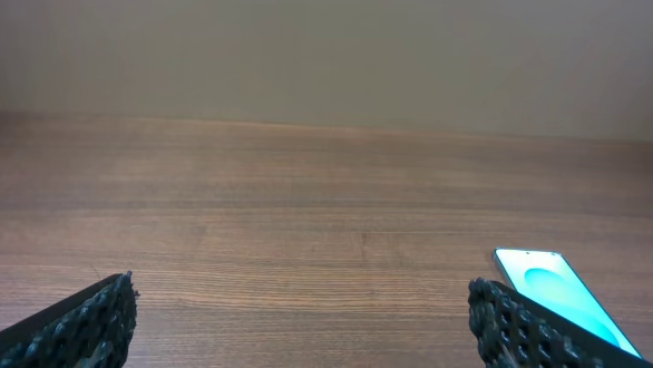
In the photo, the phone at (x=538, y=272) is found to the right of the gripper.
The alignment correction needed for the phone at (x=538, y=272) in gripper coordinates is 219 mm right and 169 mm down.
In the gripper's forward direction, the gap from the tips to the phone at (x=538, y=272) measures 194 mm.
